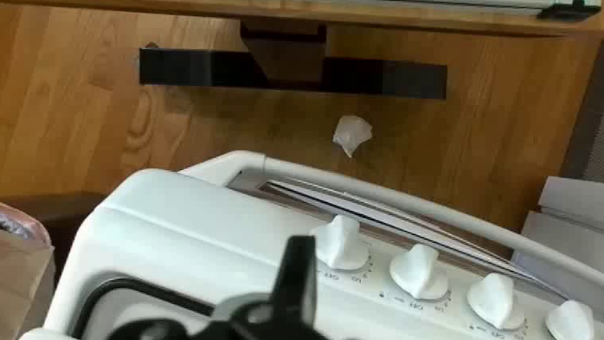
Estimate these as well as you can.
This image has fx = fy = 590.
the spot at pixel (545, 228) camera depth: 120 centimeters
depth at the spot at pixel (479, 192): 134 centimeters
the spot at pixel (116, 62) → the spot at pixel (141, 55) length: 11 centimeters
